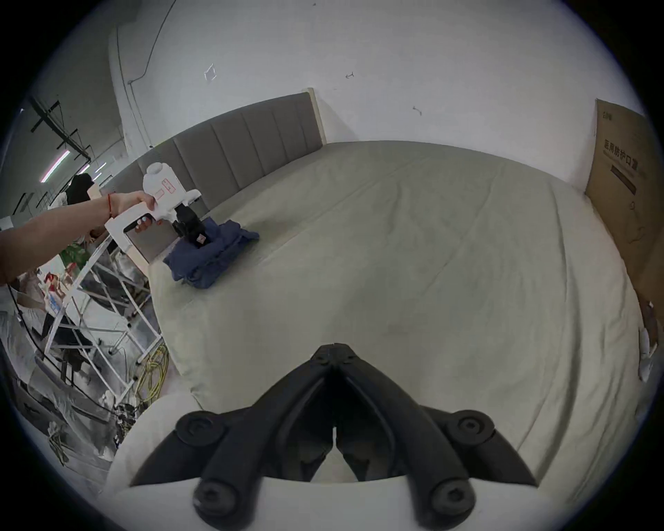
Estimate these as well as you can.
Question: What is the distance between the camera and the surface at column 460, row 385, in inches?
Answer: about 6.0 inches

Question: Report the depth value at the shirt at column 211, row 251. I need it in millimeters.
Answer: about 353 millimeters

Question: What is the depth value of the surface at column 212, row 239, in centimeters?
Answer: about 38.2 centimeters

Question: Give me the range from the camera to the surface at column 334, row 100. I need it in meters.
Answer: about 0.852 meters

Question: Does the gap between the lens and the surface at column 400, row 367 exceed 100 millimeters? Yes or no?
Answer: yes

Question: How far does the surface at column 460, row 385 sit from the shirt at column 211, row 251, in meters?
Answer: about 0.457 meters

